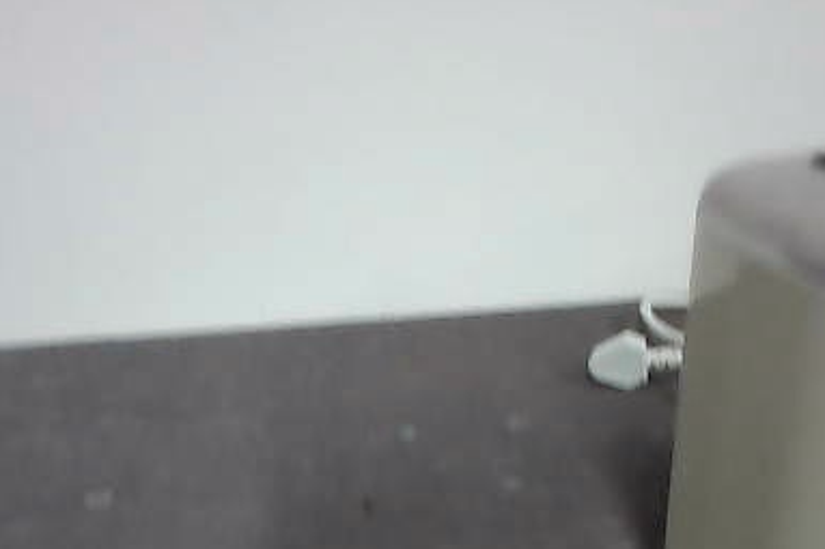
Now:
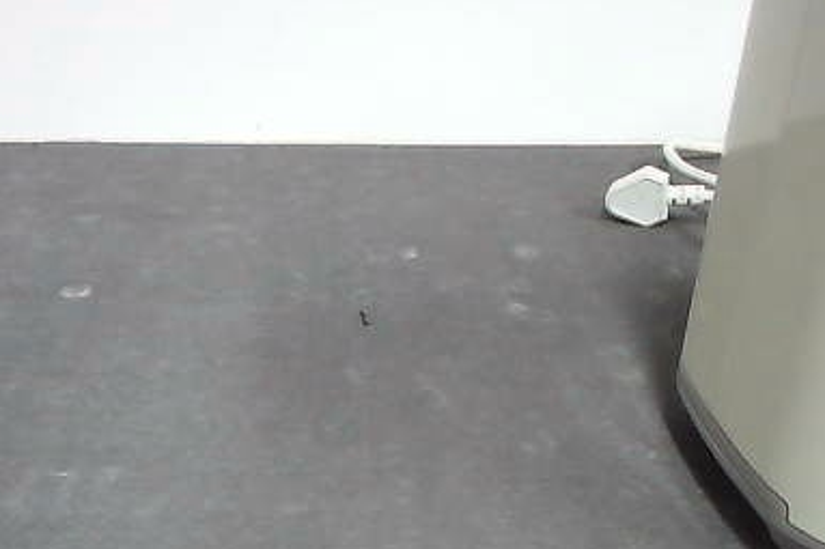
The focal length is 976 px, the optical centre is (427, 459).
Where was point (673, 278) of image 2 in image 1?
[655, 441]
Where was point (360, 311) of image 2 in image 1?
[364, 498]
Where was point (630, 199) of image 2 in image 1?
[611, 365]
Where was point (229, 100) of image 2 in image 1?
[232, 292]
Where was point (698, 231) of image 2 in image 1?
[675, 398]
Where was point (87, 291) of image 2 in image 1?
[108, 498]
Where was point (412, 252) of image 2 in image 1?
[410, 432]
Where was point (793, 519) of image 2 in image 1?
out of view
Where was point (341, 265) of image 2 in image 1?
[344, 451]
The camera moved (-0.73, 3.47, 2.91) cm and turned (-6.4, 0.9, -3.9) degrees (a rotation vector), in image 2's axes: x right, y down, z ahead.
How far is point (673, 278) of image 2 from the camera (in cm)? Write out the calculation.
Same point in image 1: (655, 441)
Lens distortion: small
Without the rotation = (655, 441) rotated by (6.4, -0.9, 3.9) degrees = (645, 347)
Shift in y = 347 - 278 = 69 px
Pixels from centre = 347 - 459 = -112 px
Depth = (focal length * move down - pixels from centre * move ahead) / shift = (976 * 3.47 - (-112) * 2.91) / 69 = (3386.72 - (-325.92)) / 69 = 3712.64 / 69 = 53.8 cm
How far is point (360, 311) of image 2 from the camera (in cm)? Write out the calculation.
Same point in image 1: (364, 498)
Lens distortion: small
Without the rotation = (364, 498) rotated by (6.4, -0.9, 3.9) degrees = (350, 384)
Shift in y = 384 - 311 = 73 px
Pixels from centre = 384 - 459 = -75 px
Depth = (focal length * move down - pixels from centre * move ahead) / shift = (976 * 3.47 - (-75) * 2.91) / 73 = (3386.72 - (-218.25)) / 73 = 3604.97 / 73 = 49.4 cm
